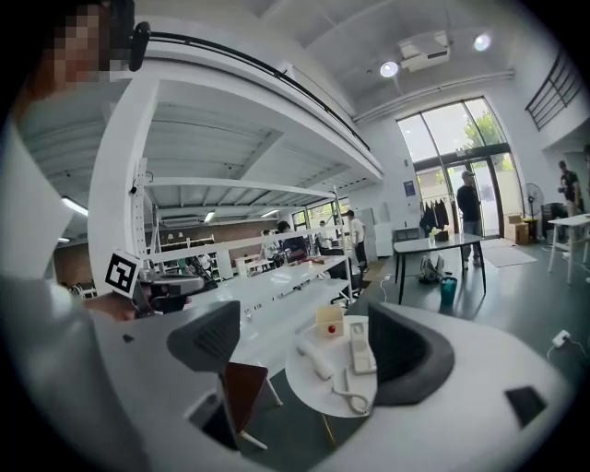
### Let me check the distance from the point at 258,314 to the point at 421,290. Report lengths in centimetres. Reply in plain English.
The estimated distance from the point at 421,290 to the point at 258,314 is 226.0 centimetres.

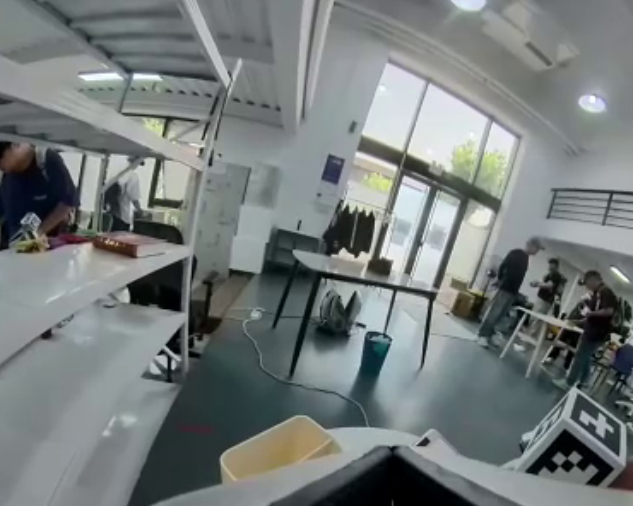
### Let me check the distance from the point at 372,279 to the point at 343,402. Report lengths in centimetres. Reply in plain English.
The estimated distance from the point at 343,402 to the point at 372,279 is 84.1 centimetres.

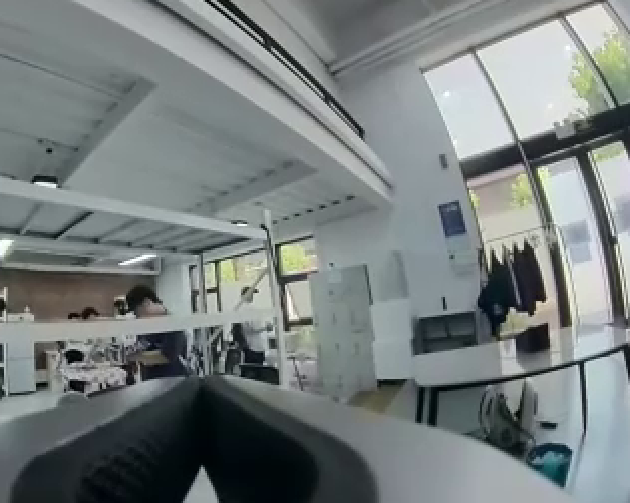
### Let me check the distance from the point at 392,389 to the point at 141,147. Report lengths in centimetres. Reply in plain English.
The estimated distance from the point at 141,147 to the point at 392,389 is 389.8 centimetres.

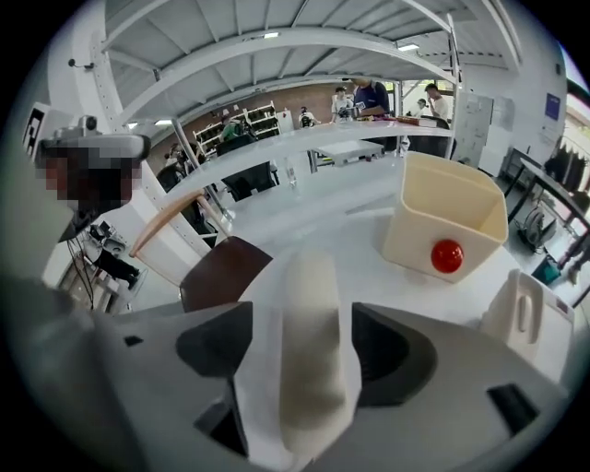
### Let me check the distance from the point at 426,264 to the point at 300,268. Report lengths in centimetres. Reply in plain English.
The estimated distance from the point at 300,268 to the point at 426,264 is 14.6 centimetres.

